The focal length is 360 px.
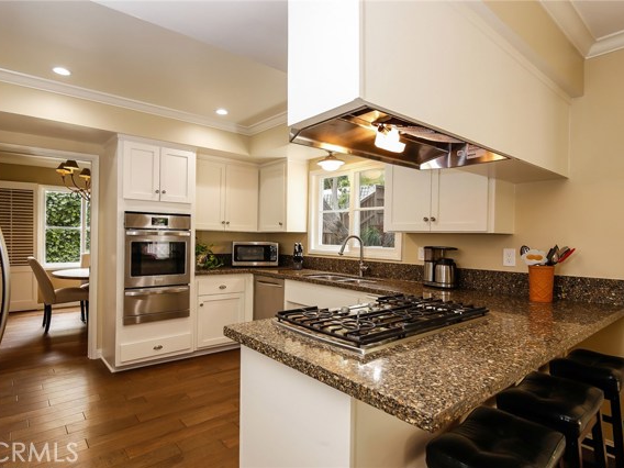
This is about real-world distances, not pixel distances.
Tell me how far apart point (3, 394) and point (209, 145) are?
273 centimetres

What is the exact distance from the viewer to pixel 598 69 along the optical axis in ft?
7.28

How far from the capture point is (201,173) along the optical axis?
3.98 metres

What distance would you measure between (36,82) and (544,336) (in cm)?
366

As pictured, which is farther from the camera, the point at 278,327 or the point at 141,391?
the point at 141,391

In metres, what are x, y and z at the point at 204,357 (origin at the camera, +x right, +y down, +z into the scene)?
(-1.12, 1.28, 3.75)

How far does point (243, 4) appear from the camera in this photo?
153cm

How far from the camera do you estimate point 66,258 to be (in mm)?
6133

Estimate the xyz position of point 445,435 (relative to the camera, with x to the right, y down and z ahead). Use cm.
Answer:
(43, 65, 119)

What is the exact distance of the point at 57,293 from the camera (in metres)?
4.32

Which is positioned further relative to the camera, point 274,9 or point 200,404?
point 200,404

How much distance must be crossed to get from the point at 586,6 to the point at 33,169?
7.08 metres

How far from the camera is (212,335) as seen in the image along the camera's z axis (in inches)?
150

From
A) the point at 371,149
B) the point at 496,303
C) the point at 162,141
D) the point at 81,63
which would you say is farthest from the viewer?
the point at 162,141

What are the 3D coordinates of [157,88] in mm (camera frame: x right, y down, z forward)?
(-1273, -1199, 2956)

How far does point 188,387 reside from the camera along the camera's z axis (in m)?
2.98

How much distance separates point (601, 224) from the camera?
2.17 meters

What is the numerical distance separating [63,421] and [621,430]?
10.4ft

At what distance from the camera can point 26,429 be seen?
228 cm

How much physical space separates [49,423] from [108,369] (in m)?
0.99

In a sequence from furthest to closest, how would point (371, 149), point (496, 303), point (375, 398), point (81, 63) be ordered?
point (81, 63) > point (496, 303) > point (371, 149) > point (375, 398)

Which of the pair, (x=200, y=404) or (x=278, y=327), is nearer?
(x=278, y=327)

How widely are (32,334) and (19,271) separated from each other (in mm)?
1780
